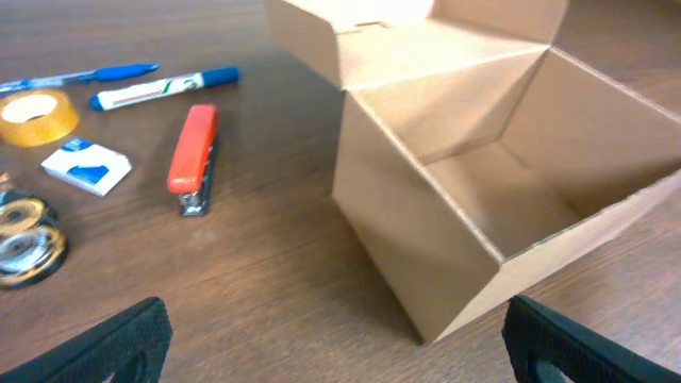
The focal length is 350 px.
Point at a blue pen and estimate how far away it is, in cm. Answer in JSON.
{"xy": [108, 100], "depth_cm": 31.1}
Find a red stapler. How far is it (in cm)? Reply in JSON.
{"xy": [189, 176], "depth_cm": 22.9}
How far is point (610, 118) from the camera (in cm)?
25.1
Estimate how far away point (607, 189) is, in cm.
26.7
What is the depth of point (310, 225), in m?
0.262
